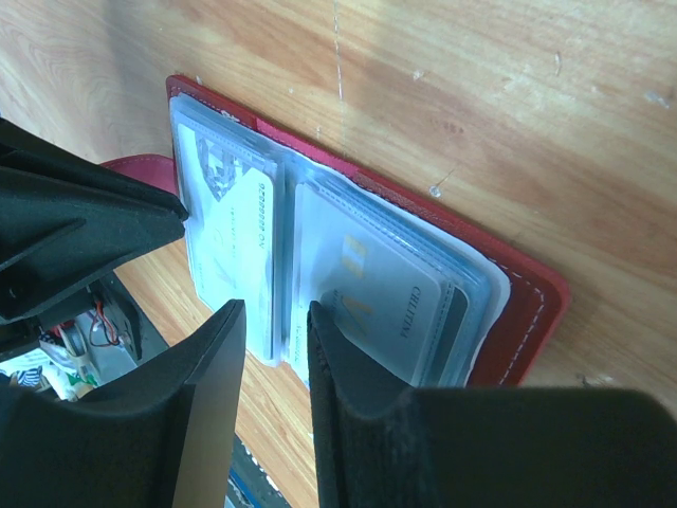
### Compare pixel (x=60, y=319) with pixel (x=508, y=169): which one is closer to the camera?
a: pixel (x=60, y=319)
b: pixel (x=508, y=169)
b: pixel (x=508, y=169)

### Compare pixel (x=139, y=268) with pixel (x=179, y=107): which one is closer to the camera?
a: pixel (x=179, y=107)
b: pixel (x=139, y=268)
a: pixel (x=179, y=107)

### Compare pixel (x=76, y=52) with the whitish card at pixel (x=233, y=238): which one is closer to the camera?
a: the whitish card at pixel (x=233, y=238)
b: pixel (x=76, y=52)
a: the whitish card at pixel (x=233, y=238)

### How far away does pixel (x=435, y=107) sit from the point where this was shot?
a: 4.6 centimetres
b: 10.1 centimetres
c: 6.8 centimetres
b: 10.1 centimetres

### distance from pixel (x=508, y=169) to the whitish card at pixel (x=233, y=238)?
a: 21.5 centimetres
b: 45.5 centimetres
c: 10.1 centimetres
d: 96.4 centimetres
c: 10.1 centimetres

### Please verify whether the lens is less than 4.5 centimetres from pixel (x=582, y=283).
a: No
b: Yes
a: No

